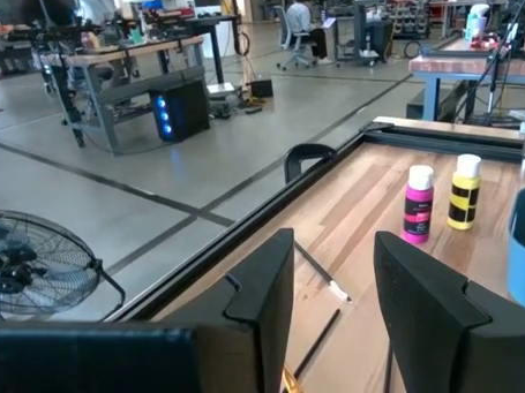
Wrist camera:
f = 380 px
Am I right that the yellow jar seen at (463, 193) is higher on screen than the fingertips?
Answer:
Yes.
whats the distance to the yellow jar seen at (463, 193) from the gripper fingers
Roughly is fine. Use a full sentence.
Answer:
Measured from the fingertips, the yellow jar seen at (463, 193) is 0.42 m away.
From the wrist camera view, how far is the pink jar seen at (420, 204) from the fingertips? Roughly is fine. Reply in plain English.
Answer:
Distance from the fingertips to the pink jar seen at (420, 204): 0.37 m.
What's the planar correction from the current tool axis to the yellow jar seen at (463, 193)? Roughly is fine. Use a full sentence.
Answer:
To line the gripper up with the yellow jar seen at (463, 193) in its own frame, it should move 0.20 m right and 0.11 m down.
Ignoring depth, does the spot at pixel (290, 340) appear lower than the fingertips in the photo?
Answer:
Yes.
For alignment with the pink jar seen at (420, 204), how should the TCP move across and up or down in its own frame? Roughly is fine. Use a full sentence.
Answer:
To center the pink jar seen at (420, 204) on the tool axis, the gripper moves 0.13 m right and 0.12 m down.
